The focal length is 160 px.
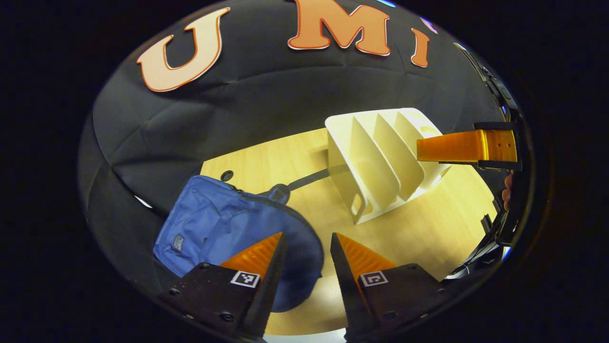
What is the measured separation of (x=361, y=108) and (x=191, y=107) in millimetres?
660

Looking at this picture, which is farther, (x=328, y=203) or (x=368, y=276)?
(x=328, y=203)

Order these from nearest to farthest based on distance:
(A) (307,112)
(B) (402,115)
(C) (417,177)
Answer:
(C) (417,177)
(B) (402,115)
(A) (307,112)

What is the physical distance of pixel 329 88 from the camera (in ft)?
1.45

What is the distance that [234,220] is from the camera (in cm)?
30.8

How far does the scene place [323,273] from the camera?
0.29 metres

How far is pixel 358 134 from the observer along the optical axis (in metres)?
0.39

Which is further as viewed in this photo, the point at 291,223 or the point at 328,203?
the point at 328,203

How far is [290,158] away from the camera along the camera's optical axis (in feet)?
1.82

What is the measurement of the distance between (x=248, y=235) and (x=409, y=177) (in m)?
0.43

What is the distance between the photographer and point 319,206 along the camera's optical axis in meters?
0.42

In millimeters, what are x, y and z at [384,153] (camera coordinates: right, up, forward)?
(248, 75, 419)

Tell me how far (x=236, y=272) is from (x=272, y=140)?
0.62 m

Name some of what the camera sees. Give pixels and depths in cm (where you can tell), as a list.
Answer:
- wooden table (428, 233)
- blue schoolbag (214, 228): 29.6 cm
- white slotted bookshelf (380, 162): 32.5 cm

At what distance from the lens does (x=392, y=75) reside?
40.7 centimetres

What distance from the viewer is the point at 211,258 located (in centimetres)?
25.1

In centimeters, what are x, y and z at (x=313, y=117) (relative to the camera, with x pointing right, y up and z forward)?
(3.9, 25.7, 55.9)

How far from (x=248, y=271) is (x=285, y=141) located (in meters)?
0.59
